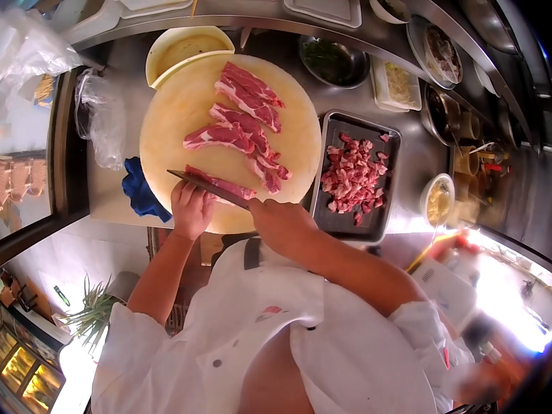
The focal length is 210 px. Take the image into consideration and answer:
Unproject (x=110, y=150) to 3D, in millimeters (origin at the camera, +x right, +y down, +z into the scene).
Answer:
(-447, -151, 428)

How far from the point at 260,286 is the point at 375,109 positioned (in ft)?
2.070

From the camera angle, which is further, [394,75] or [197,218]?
[394,75]

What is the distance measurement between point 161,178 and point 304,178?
1.206ft

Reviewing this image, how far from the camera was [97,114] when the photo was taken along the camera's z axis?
421mm

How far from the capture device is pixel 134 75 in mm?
463

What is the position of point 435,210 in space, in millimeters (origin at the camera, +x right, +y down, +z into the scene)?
(640, 21, 666)

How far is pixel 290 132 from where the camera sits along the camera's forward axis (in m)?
0.504

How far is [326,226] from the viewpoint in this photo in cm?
67.8

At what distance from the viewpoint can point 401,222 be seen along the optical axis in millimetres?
742

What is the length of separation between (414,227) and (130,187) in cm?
102.6

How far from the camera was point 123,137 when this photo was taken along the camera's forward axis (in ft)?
1.524

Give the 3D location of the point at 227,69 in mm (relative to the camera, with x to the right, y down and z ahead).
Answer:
(-111, -332, 424)

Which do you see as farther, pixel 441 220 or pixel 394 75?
pixel 441 220

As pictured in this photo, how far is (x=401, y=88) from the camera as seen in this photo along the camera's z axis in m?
0.564

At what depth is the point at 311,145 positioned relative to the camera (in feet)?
1.715

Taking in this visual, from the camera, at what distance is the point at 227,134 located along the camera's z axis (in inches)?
18.07

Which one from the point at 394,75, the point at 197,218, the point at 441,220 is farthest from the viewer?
the point at 441,220

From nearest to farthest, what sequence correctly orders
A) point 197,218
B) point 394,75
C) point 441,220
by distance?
1. point 197,218
2. point 394,75
3. point 441,220

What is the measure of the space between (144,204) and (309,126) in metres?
0.499

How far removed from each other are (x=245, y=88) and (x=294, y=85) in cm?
12.6

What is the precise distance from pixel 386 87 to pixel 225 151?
51.6 cm
